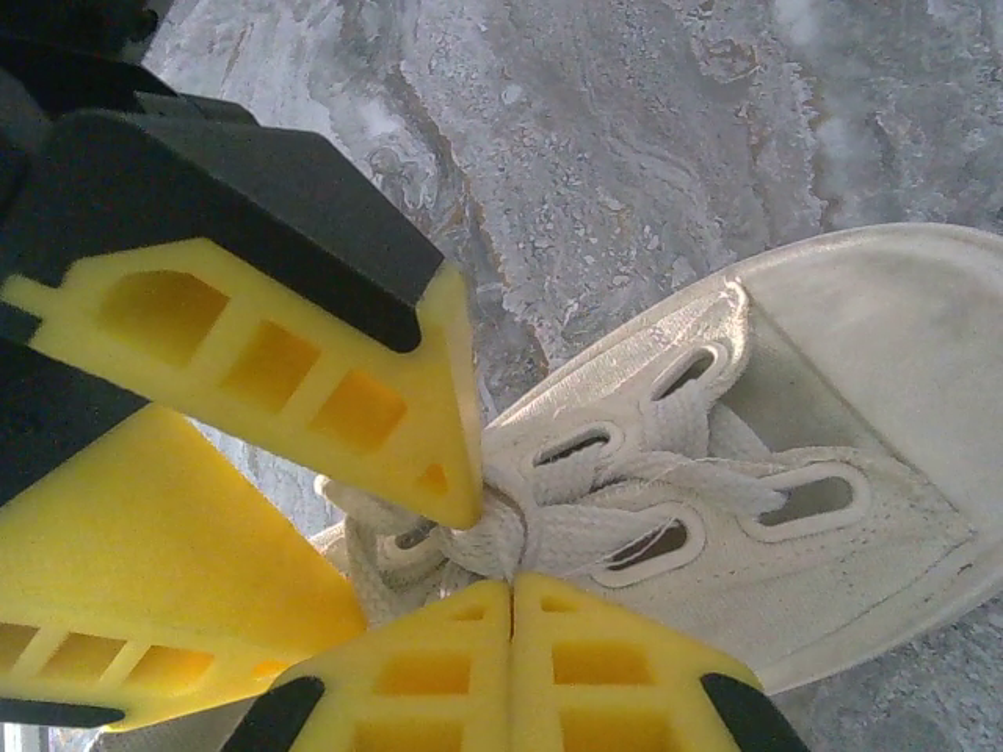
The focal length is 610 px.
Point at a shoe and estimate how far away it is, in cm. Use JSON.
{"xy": [764, 469], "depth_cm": 11.6}
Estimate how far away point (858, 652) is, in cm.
11.7
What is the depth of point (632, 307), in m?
0.208
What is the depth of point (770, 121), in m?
0.204
